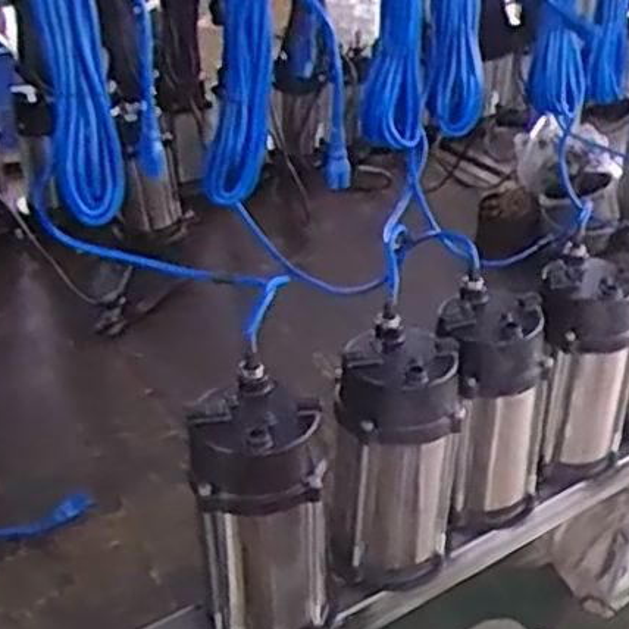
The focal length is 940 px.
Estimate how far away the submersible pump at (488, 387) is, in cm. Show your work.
Edge pixels: (478, 276), (499, 525)
Real span ~ 28.1 cm
Span in pixels = sqrt((499 - 478)**2 + (525 - 276)**2) = 250 px
Depth = focal length * real span / span in pixels = 940 * 28.1 / 250 = 105.7 cm
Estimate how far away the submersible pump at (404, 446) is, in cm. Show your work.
Edge pixels: (392, 302), (381, 587)
Real span ~ 29.9 cm
Span in pixels = sqrt((392 - 381)**2 + (587 - 302)**2) = 285 px
Depth = focal length * real span / span in pixels = 940 * 29.9 / 285 = 98.6 cm
